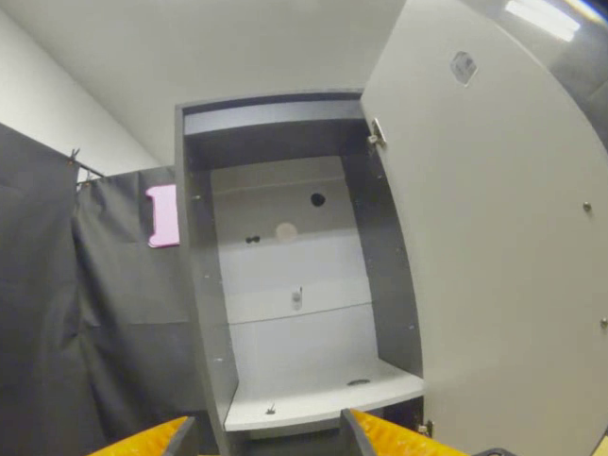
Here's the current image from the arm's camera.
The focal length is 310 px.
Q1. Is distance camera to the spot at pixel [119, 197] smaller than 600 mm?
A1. no

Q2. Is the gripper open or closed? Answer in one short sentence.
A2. The gripper is open.

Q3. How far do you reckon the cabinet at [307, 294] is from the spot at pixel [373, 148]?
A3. The distance is about 412 mm.

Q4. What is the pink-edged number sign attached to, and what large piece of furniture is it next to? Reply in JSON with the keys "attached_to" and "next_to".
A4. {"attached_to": "dark curtain", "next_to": "cabinet"}

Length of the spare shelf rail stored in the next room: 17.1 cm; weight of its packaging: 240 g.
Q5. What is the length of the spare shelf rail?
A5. 17.1 cm

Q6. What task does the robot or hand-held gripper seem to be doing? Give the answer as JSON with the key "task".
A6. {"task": "opening or closing a cabinet door, or reaching into the open cabinet"}

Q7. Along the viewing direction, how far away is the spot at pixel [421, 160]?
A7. That's 428 mm.

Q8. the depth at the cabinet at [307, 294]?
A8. Somewhere near 721 mm.

